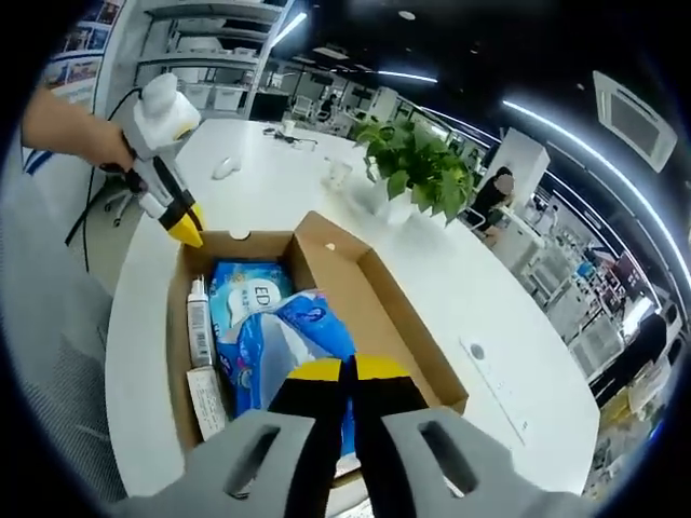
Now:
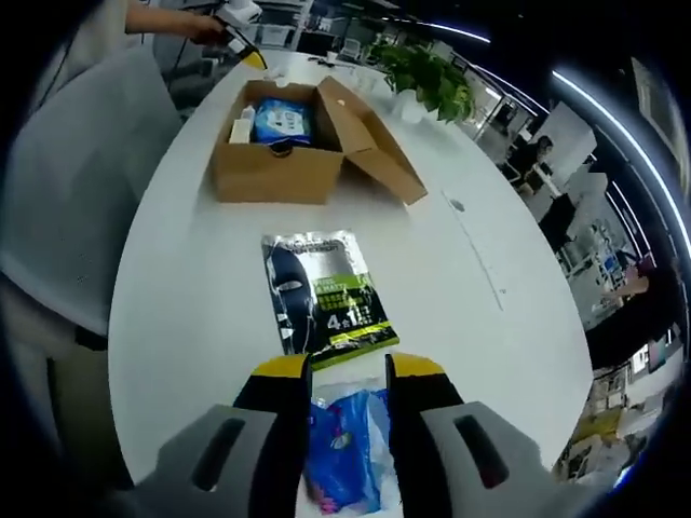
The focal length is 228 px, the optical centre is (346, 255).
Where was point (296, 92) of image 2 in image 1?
[263, 244]
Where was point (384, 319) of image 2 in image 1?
out of view
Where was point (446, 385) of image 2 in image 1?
on the gripper
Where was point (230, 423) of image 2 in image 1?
on the gripper
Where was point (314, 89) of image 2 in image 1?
[290, 237]
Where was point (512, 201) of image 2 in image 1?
[508, 287]
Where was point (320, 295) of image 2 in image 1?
out of view
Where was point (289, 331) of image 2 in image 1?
out of view
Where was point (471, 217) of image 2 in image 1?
[489, 358]
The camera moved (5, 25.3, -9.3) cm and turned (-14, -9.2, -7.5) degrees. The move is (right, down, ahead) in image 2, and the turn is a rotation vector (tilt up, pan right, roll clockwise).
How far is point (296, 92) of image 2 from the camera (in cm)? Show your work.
In image 1: (263, 244)
Lens distortion: too large to triangulate
Depth: about 39.1 cm
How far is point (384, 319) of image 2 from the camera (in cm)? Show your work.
In image 1: out of view, so can't triangulate
Depth: about 25.0 cm
